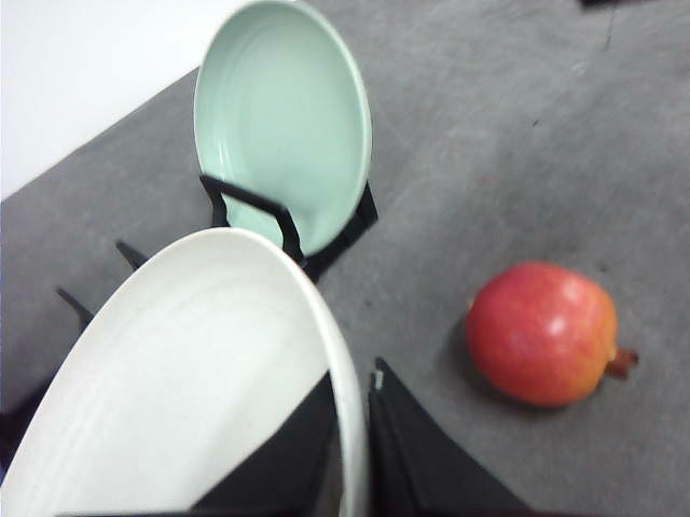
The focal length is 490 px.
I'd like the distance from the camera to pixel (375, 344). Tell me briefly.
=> The z-distance from the camera to pixel (375, 344) is 13.9 inches.
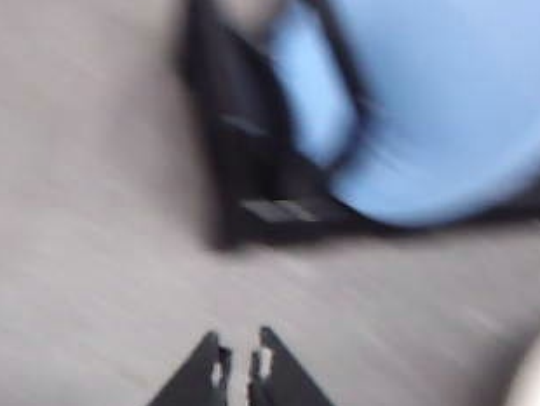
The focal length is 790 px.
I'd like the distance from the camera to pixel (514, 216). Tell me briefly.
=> The z-distance from the camera to pixel (514, 216) is 14.4 inches.
